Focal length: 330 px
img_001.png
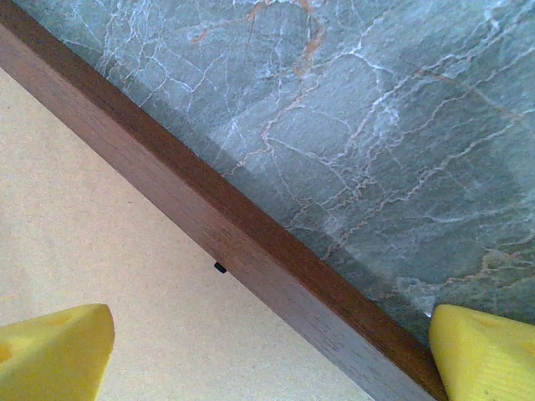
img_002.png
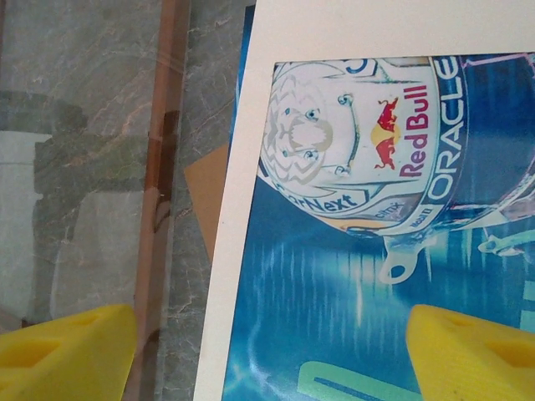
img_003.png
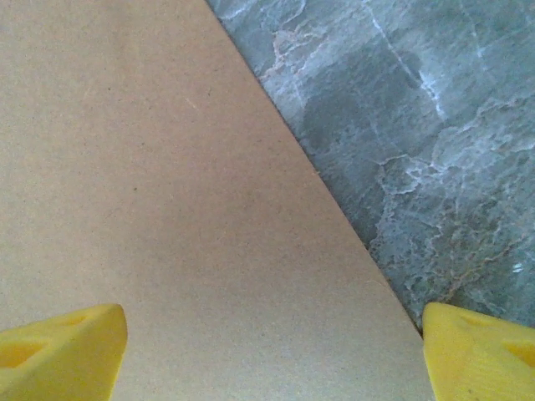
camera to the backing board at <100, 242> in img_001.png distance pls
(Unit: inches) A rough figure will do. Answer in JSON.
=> {"answer_in": 6}
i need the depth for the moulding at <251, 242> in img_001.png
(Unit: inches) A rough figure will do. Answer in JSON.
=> {"answer_in": 4}
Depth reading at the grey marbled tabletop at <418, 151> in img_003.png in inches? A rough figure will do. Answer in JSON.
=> {"answer_in": 3}
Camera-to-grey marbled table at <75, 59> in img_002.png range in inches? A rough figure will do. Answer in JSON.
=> {"answer_in": 13}
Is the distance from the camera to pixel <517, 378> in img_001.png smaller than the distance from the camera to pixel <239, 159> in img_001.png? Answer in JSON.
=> {"answer": true}
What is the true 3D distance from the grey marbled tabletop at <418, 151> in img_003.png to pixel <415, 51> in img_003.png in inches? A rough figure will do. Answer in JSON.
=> {"answer_in": 1}
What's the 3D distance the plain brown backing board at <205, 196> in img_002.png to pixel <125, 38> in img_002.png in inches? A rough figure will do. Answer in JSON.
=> {"answer_in": 7}
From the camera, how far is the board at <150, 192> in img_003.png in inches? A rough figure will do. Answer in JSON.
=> {"answer_in": 4}
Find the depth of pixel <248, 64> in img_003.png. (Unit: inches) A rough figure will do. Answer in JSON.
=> {"answer_in": 3}
